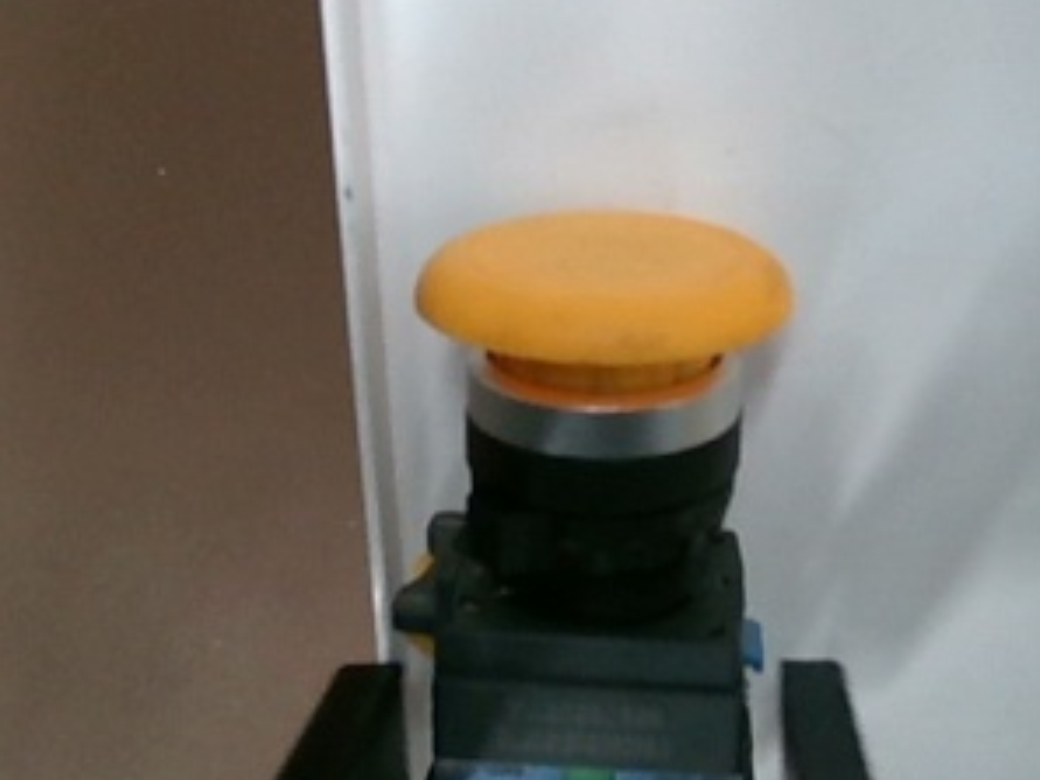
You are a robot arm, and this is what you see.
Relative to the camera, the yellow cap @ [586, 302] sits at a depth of 133 millimeters.
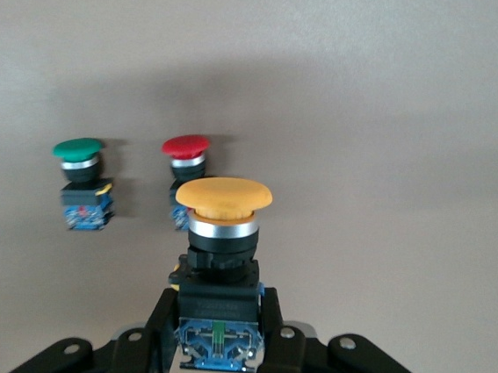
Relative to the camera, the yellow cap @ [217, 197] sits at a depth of 137 millimeters.
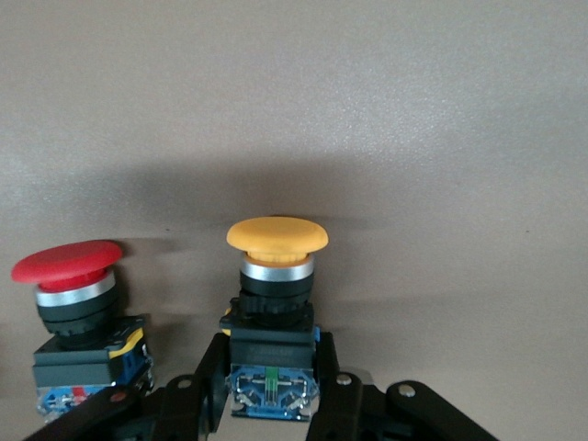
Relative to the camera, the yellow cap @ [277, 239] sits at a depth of 135 millimeters.
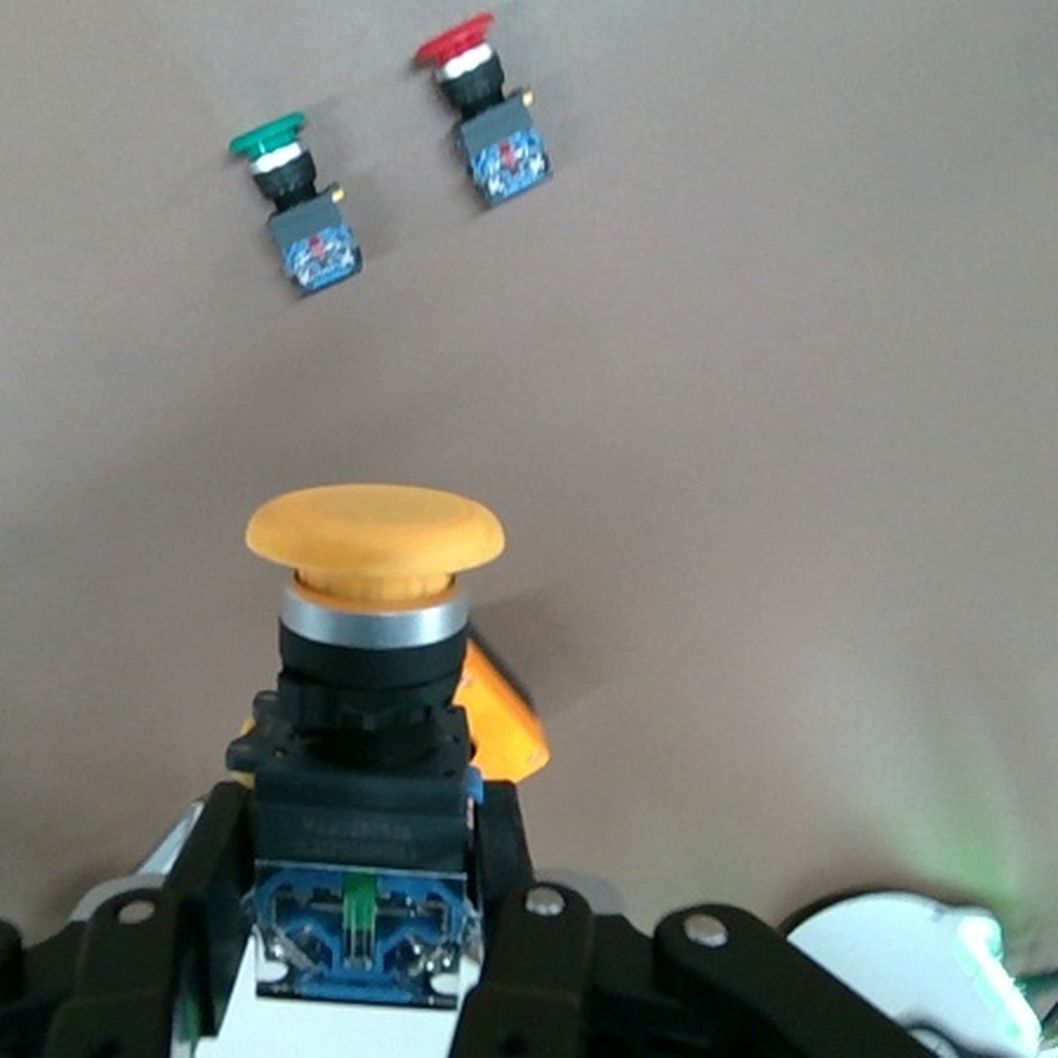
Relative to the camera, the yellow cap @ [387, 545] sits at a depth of 136 millimeters.
